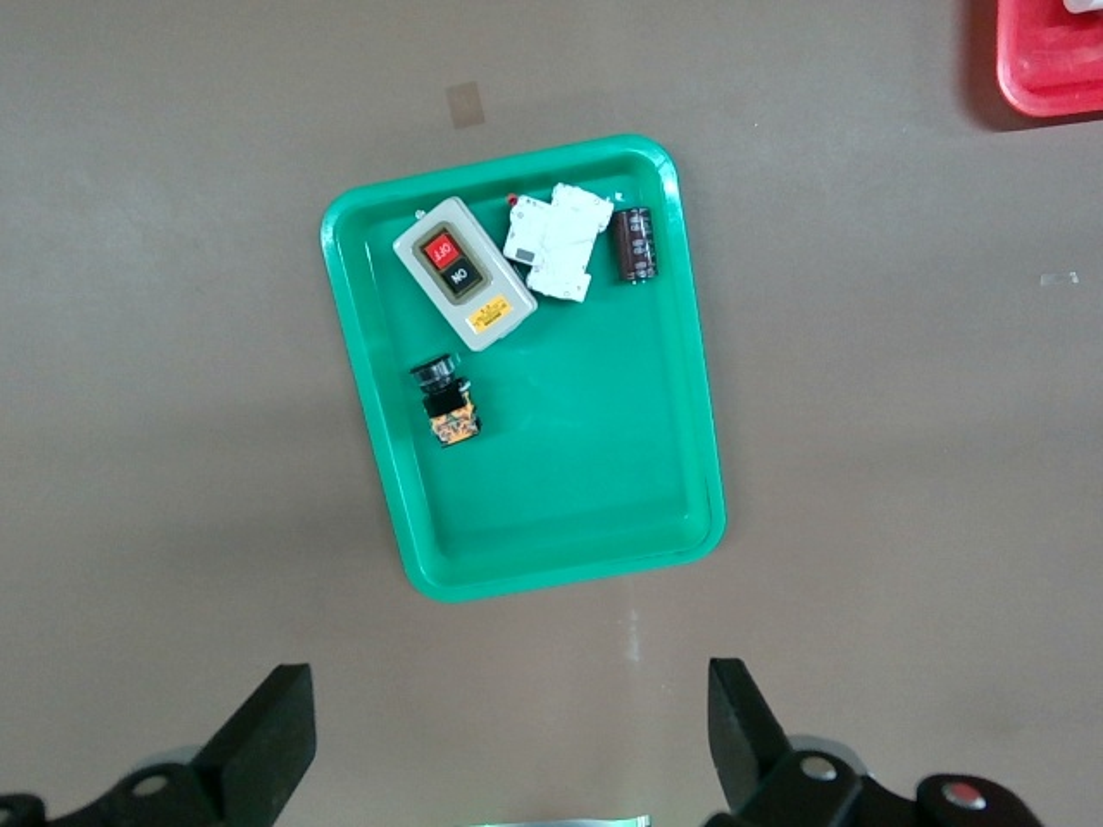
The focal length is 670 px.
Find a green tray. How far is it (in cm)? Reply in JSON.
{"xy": [588, 478], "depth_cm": 55.4}
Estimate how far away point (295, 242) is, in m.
0.511
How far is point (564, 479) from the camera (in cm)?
55.4
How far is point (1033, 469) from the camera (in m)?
0.554
